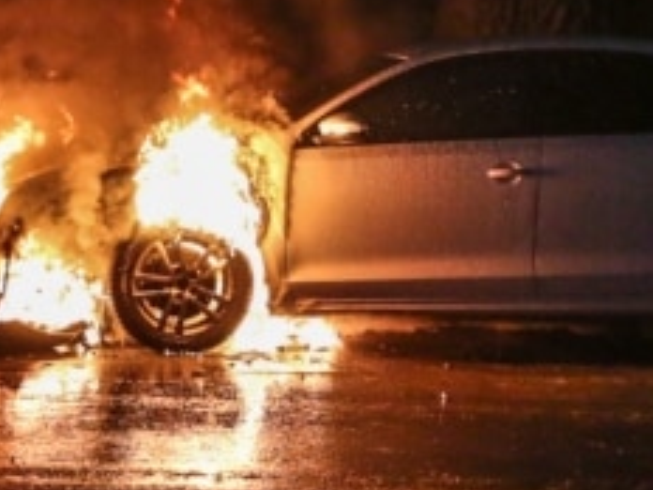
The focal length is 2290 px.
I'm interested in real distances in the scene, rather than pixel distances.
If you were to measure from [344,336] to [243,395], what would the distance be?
185cm

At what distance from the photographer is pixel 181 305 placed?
34.6 feet

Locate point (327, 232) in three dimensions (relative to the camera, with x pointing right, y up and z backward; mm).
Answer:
(7, 58, -10543)

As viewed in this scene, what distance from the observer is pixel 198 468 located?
26.4ft

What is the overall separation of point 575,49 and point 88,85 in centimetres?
242

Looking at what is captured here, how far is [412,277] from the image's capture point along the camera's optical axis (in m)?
10.6

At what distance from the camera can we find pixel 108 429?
874cm

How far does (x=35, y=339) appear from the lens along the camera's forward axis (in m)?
10.6

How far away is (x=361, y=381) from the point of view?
10047 mm

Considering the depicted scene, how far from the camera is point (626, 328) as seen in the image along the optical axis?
11.9 m

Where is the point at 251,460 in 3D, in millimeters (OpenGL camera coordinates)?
(-265, -767, -8222)

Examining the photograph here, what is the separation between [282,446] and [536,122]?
287cm

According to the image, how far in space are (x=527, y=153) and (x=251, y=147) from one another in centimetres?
129

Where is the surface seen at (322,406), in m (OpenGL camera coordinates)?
(-0.02, -0.66, -9.36)

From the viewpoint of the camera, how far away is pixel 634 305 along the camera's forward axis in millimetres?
10782

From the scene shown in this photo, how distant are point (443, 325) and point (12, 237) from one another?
2428 mm

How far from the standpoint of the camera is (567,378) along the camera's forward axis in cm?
1030

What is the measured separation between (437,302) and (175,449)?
8.37ft
